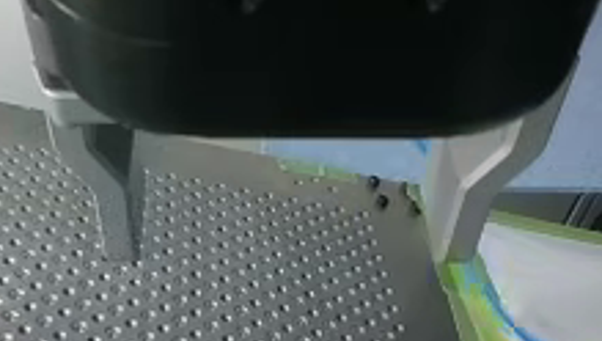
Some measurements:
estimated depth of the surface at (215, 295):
0.54 m
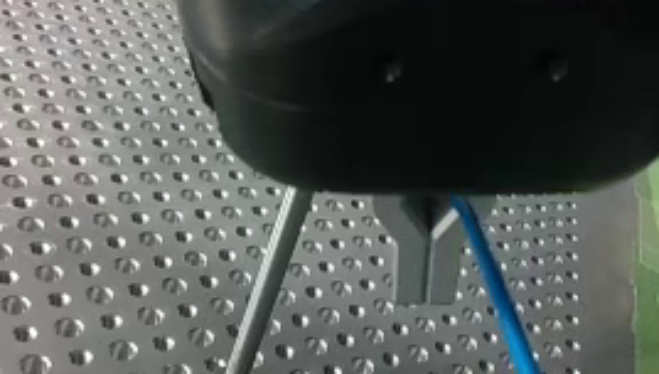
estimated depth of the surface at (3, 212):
0.30 m
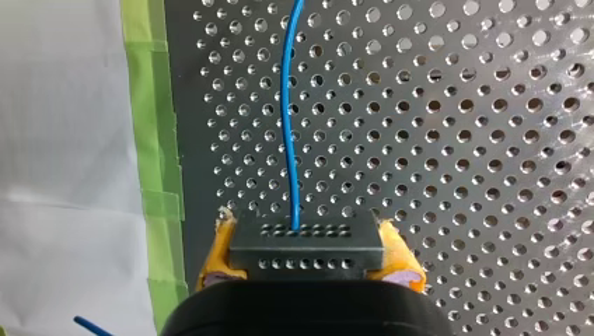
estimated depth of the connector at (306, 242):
0.11 m
